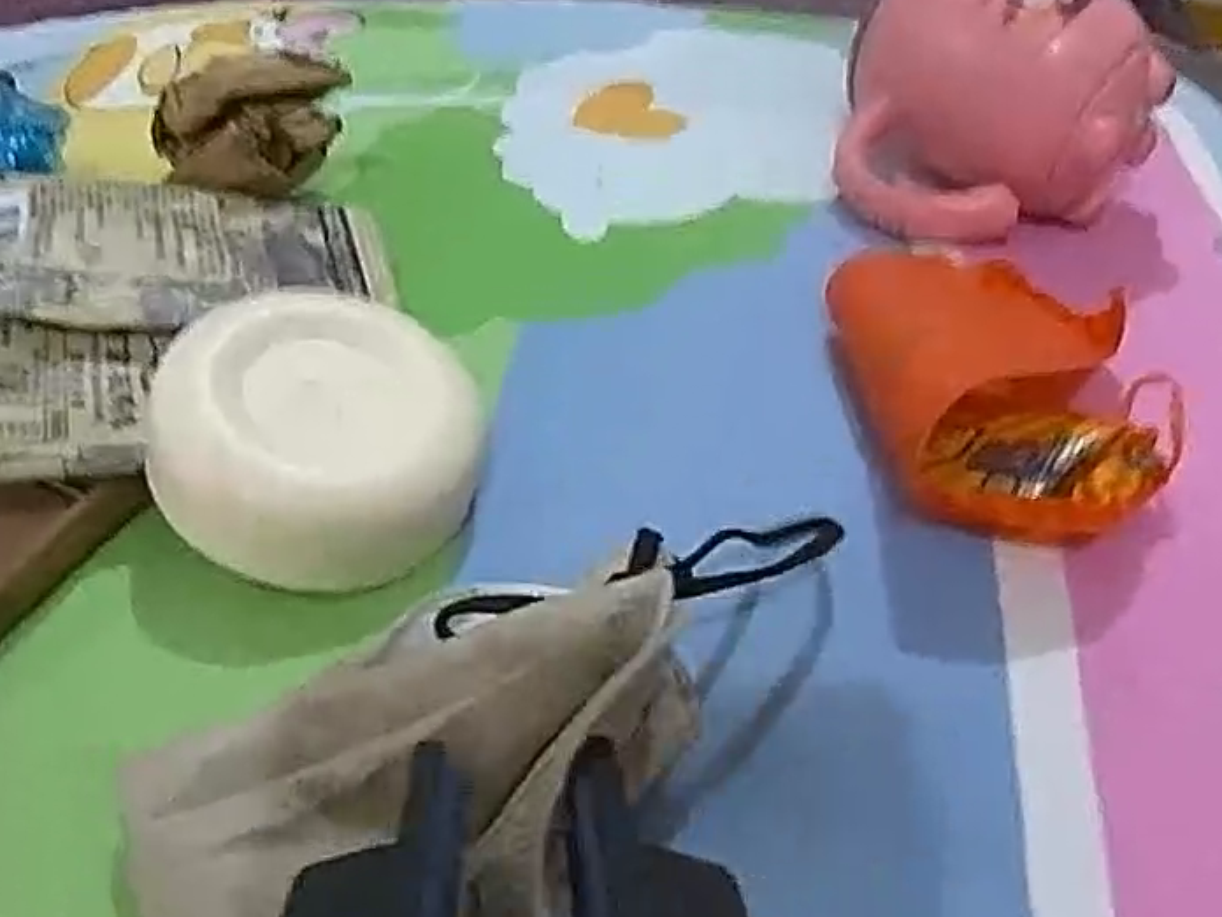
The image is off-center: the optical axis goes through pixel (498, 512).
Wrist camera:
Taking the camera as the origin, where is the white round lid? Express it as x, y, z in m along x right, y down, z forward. (-0.033, -0.009, 0.181)
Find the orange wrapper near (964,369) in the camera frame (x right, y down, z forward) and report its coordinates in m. (0.079, -0.020, 0.174)
